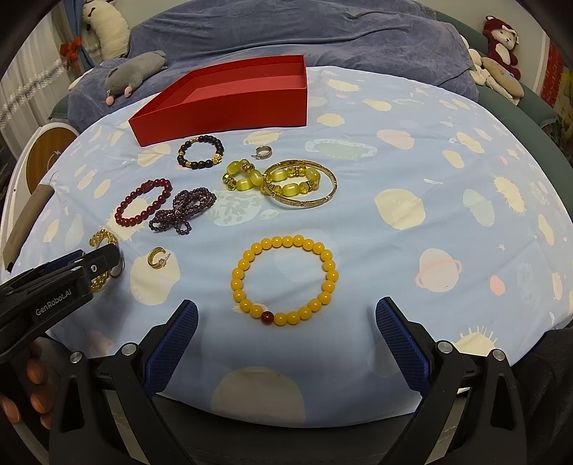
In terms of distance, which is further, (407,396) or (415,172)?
(415,172)

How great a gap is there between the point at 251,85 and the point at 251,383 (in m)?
0.437

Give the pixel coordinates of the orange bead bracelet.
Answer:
(285, 281)

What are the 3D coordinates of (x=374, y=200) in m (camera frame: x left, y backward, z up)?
(-0.069, -0.166, 0.032)

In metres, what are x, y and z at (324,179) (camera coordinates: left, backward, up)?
(-0.031, -0.182, 0.052)

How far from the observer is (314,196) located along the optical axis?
0.172m

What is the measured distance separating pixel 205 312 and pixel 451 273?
0.554 feet

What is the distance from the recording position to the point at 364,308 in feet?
0.399

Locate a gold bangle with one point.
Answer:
(287, 181)

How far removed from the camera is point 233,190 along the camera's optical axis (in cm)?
18.2

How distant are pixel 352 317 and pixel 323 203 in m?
0.087

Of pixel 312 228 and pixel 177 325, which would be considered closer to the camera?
pixel 177 325

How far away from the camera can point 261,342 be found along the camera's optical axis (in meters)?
0.115

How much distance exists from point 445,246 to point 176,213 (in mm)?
210

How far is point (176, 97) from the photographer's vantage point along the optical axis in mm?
306

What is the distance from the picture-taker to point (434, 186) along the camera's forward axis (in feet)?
0.568

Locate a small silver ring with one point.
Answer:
(263, 153)

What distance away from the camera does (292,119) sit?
225mm

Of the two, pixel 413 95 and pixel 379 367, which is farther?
pixel 413 95

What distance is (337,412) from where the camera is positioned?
91mm
